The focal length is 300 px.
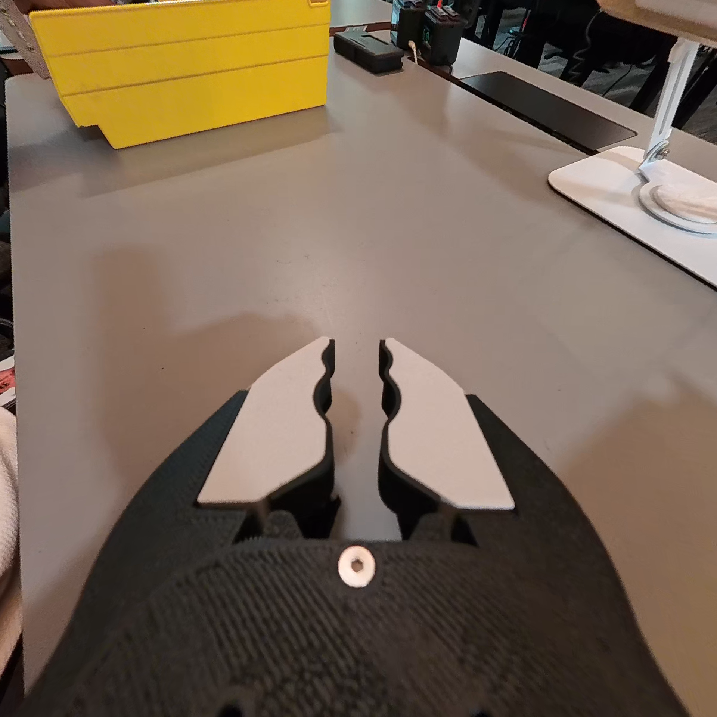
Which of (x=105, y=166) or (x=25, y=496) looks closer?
(x=25, y=496)

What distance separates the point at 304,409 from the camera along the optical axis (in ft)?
0.289

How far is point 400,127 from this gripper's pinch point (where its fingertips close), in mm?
380

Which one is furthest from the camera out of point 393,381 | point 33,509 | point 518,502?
point 33,509

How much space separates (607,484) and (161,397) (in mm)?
261

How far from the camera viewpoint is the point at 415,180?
0.322 meters

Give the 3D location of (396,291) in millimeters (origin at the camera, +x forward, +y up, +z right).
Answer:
(236, 53, 30)

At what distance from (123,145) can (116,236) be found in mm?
156

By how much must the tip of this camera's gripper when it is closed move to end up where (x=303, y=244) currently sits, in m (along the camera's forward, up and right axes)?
(0.115, 0.091, -0.047)

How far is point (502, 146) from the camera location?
36.8cm

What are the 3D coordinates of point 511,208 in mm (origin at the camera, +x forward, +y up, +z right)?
(301, 150, 153)

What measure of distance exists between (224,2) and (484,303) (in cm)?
37.4

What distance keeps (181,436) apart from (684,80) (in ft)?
1.590

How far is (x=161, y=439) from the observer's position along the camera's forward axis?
0.556 feet

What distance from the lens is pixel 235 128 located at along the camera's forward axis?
0.367m

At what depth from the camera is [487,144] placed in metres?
0.370

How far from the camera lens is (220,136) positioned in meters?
0.356

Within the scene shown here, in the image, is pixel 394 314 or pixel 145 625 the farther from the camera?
pixel 394 314

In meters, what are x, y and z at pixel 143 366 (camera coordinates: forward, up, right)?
(0.193, -0.005, -0.138)

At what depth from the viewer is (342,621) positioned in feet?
0.145

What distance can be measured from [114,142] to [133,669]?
0.456 m

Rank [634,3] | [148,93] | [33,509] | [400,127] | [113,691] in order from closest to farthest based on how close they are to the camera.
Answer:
[113,691]
[33,509]
[634,3]
[148,93]
[400,127]

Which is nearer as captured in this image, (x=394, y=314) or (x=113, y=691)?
(x=113, y=691)

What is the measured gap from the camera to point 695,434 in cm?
18.2

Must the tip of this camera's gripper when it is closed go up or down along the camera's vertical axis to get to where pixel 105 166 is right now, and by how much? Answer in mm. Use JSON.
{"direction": "up", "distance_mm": 193}

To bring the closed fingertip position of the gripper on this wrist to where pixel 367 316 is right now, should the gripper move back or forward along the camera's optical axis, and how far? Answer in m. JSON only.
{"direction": "forward", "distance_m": 0.077}

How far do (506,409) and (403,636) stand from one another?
16.7 cm
